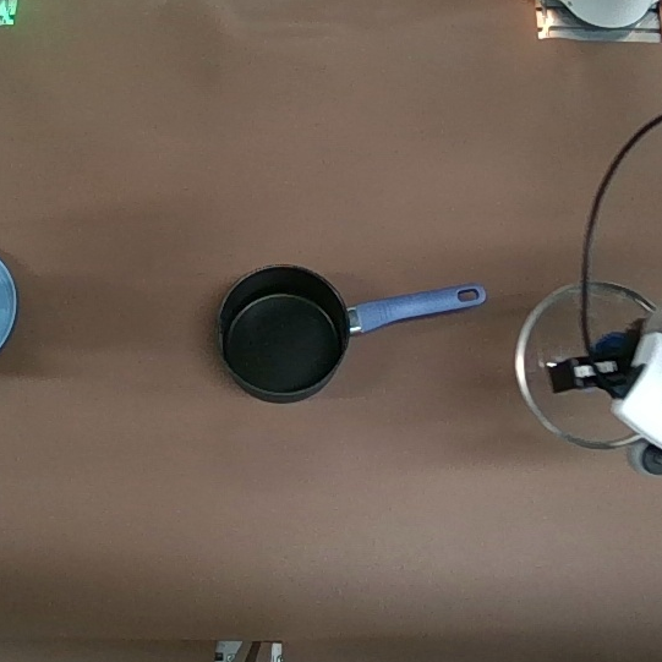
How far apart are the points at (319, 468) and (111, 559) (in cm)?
28.6
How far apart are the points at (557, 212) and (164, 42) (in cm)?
64.7
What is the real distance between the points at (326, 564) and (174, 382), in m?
0.30
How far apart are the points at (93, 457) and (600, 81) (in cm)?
92.7
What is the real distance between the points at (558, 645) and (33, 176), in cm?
94.0
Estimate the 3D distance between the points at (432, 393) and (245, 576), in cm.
34.0
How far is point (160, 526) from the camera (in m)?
1.01
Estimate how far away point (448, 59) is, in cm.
123.1
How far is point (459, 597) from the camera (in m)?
0.98
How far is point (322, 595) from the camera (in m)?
0.98
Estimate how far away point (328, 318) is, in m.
1.09
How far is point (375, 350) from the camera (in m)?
1.08
